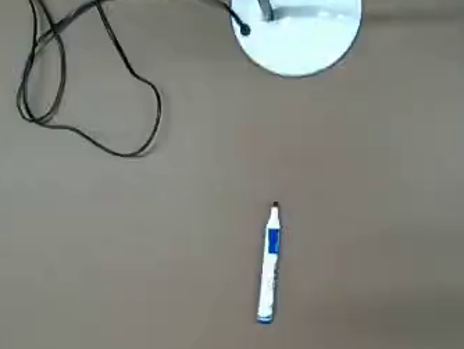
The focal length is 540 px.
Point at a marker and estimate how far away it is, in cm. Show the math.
Position in the image: (272, 227)
Opposite edges: (265, 323), (275, 202)
Size in the image = √((275 - 265)² + (323 - 202)²) = 121 px
True size ≈ 13.6 cm
Distance from the camera = focal length · true size / size in the image = 540 · 13.6 / 121 = 60.7 cm
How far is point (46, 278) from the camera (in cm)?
62.7
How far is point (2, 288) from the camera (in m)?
0.631
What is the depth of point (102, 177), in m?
0.614
